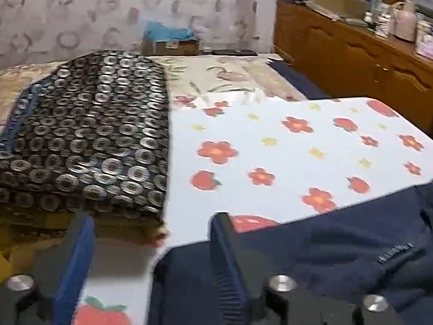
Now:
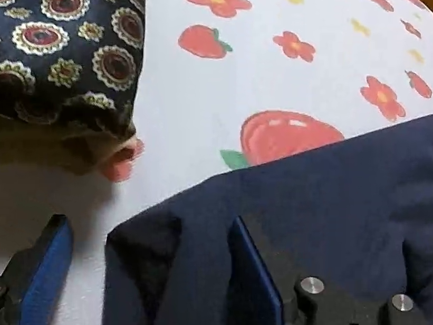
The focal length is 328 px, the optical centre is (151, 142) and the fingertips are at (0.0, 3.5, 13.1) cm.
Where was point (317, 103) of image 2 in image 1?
[267, 209]
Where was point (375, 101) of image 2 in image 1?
[312, 202]
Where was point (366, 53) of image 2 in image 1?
[316, 172]
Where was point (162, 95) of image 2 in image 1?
[179, 211]
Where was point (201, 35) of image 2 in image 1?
[203, 176]
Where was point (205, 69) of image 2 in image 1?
[203, 196]
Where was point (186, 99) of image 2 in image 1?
[191, 212]
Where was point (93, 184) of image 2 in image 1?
[146, 249]
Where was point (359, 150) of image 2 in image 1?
[281, 231]
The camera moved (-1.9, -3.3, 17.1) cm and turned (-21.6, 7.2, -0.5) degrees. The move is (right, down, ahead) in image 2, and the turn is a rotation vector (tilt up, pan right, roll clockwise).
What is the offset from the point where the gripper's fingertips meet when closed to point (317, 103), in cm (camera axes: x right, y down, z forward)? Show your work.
Match in image 1: (267, 209)
Lens distortion: large, but it has little effect on this depth
Without the rotation = (267, 209) rotated by (21.6, -7.2, 0.5) degrees = (221, 84)
Disparity in x = 221 - 317 = -96 px
Pixels from centre = 221 - 151 = 70 px
Depth = (focal length * move right - pixels from centre * move ahead) / disparity = (328 * (-1.9) - 70 * 17.1) / (-96) = (-623.2 - 1197) / (-96) = -1820.2 / (-96) = 19.0 cm
Right of the camera: about 10.7 cm
Down from the camera: about -2.6 cm
From the fingertips = (right, down, depth) - fingertips = (10.7, -2.6, 19.0) - (0.0, 3.5, 13.1) = (10.7, -6.1, 5.9) cm
Is that point where the fingertips would close? no
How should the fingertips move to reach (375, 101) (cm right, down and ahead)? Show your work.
Match in image 1: (312, 202)
Lens distortion: too large to triangulate
Depth: about 19.3 cm
Right of the camera: about 16.1 cm
Down from the camera: about -3.0 cm
From the fingertips = (right, down, depth) - fingertips = (16.1, -3.0, 19.3) - (0.0, 3.5, 13.1) = (16.1, -6.5, 6.2) cm
Is that point where the fingertips would close? no
